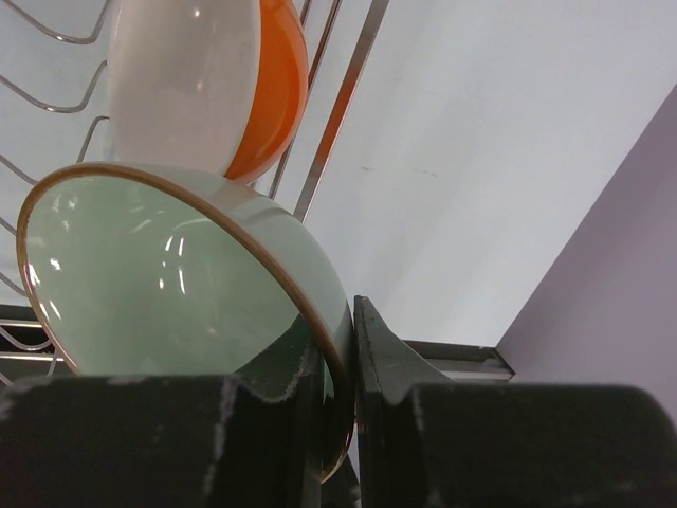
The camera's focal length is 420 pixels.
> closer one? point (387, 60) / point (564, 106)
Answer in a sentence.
I'd say point (387, 60).
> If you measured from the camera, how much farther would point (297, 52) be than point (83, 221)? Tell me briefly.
by 3.1 cm
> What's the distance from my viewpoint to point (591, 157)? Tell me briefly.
Roughly 39.3 cm from the viewpoint.
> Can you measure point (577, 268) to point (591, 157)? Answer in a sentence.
The distance is about 15.5 cm.
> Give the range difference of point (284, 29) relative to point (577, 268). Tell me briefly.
Close to -34.6 cm.
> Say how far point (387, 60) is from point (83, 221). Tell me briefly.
Around 22.6 cm.
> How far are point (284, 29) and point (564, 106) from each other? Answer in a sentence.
The distance is about 29.6 cm.
